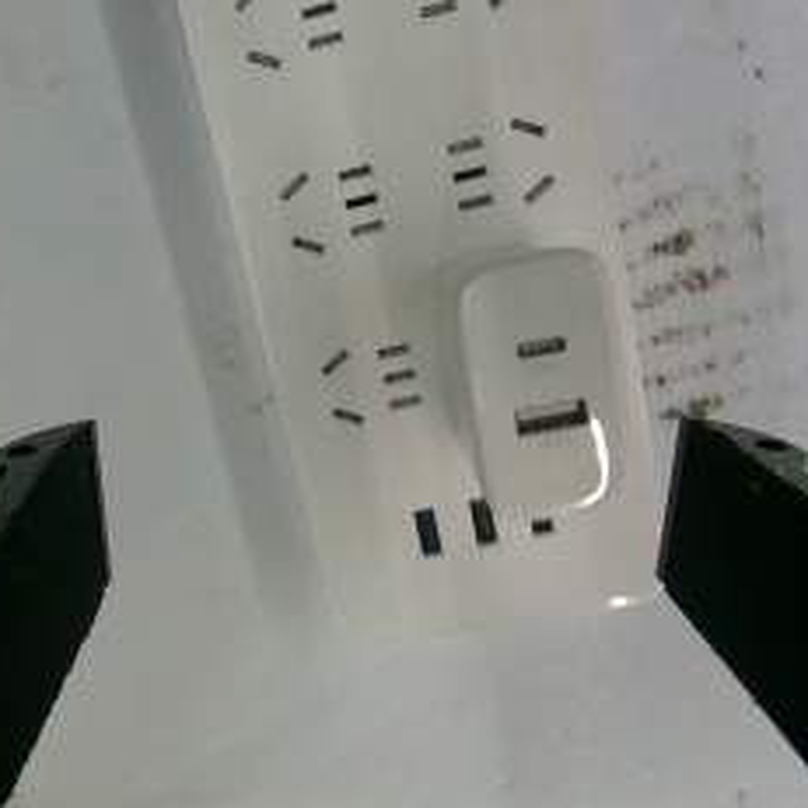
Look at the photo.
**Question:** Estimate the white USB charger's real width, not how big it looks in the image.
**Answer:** A gripper closing on the white USB charger needs an opening of about 3.2cm.

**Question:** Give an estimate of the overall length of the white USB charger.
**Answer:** The object referred to as the white USB charger is roughly 5.9cm long.

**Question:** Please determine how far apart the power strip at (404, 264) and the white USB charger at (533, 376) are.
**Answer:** The straight-line distance between the power strip and the white USB charger is 3.9cm.

